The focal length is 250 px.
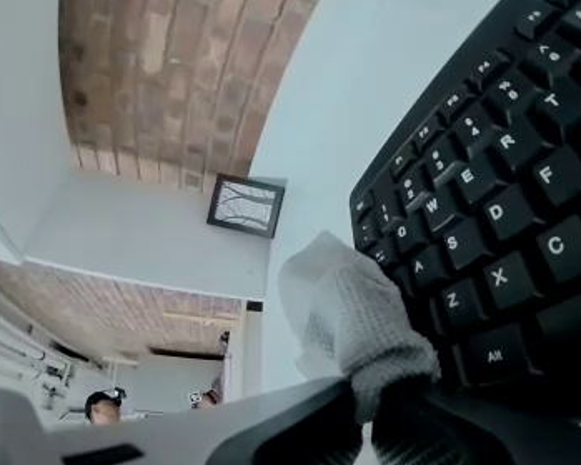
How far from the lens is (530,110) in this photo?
53mm

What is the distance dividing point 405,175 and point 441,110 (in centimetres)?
3.5

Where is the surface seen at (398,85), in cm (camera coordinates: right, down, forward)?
(8.3, -12.6, 18.5)

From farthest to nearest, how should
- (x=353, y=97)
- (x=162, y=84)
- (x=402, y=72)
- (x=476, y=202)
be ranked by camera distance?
(x=162, y=84), (x=353, y=97), (x=402, y=72), (x=476, y=202)

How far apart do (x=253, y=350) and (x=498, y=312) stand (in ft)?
3.377

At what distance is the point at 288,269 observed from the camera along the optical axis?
14.7 centimetres

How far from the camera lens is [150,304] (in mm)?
1395

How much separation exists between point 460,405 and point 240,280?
1.673 ft

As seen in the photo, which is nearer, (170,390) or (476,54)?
(476,54)

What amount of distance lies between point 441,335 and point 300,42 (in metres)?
0.437

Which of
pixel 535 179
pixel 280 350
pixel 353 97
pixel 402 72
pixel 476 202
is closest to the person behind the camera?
pixel 535 179

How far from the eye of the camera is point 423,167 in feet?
0.334

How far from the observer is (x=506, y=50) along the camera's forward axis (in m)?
0.063

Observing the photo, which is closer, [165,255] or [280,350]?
[280,350]

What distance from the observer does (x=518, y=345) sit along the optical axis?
0.046 metres

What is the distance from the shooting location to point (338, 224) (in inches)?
9.35

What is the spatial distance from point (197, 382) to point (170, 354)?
1.238 ft

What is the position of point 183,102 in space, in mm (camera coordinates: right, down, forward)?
(-236, -270, 527)

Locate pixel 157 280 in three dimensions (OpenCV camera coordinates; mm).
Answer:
(-260, 87, 491)

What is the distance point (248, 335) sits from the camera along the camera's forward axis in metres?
1.006

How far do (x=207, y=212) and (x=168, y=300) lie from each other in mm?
956

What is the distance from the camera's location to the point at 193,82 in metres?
0.491

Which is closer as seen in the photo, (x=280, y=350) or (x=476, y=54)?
(x=476, y=54)
